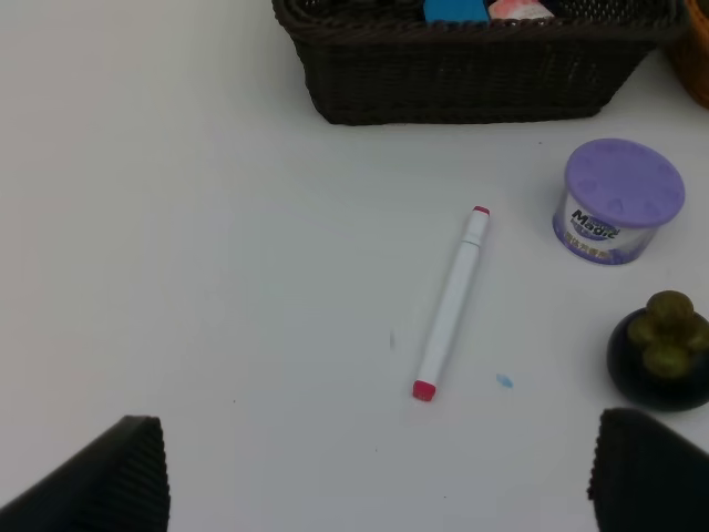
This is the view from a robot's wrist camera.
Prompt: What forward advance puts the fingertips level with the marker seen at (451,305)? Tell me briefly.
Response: 29 cm ahead.

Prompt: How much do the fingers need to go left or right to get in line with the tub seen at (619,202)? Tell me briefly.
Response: Best guess: 17 cm to the right.

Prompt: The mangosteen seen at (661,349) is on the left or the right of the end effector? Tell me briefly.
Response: Right!

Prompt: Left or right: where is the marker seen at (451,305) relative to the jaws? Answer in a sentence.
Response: The answer is right.

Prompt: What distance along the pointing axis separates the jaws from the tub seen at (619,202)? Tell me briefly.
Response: 32 cm.

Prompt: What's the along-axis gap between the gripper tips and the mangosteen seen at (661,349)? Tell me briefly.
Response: 23 cm in the pointing direction.

